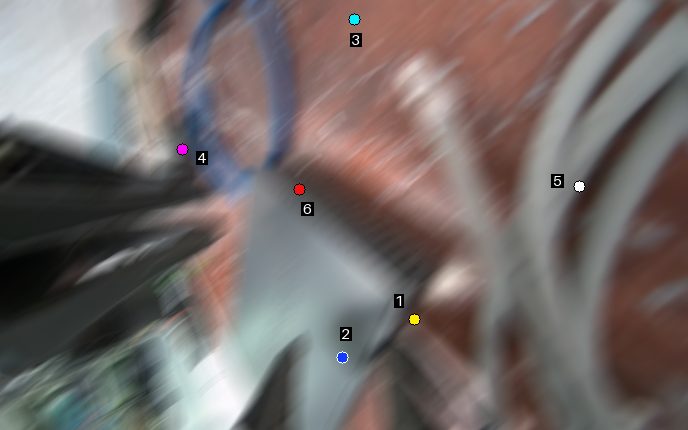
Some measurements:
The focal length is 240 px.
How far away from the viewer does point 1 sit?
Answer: 0.104 metres
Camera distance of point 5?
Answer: 0.061 metres
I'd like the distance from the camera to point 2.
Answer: 0.100 metres
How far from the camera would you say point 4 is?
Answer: 0.211 metres
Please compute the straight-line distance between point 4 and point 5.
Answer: 0.250 metres
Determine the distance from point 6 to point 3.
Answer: 0.072 metres
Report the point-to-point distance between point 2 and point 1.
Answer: 0.034 metres
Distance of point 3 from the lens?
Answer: 0.102 metres
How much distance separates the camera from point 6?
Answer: 0.114 metres
